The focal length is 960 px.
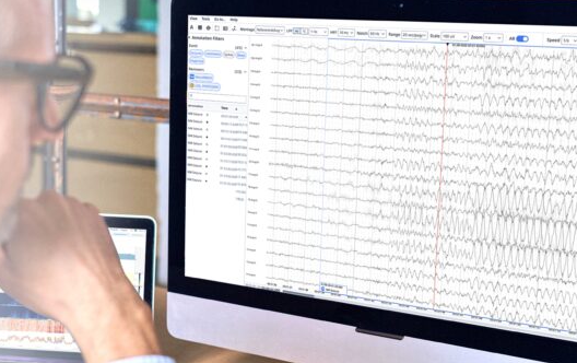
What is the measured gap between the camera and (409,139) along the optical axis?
787 millimetres

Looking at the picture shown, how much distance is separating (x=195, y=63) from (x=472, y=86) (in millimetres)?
267

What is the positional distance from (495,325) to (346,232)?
5.7 inches

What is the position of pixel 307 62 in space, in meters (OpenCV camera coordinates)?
(0.02, -0.10, 0.82)

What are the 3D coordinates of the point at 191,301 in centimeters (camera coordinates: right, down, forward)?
(-9, 11, 92)

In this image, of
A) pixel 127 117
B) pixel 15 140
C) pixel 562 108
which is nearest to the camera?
pixel 15 140

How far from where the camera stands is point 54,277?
1.21ft

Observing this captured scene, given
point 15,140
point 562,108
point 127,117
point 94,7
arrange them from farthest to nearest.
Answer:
point 562,108 → point 127,117 → point 94,7 → point 15,140

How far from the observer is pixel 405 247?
0.80 metres

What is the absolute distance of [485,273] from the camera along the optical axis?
0.77 m

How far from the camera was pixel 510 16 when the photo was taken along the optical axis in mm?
741

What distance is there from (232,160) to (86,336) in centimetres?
51

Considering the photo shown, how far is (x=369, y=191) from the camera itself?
81 centimetres

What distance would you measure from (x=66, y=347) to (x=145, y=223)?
438 millimetres

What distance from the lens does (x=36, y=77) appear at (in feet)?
0.92

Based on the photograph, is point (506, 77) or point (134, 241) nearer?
point (506, 77)

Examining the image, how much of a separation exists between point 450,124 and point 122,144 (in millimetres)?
420

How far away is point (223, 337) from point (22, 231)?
583 millimetres

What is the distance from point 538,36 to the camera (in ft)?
2.40

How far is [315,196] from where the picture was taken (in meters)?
0.83

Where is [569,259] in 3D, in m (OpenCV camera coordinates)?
(0.21, 0.06, 0.74)

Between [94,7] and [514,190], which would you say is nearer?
[94,7]
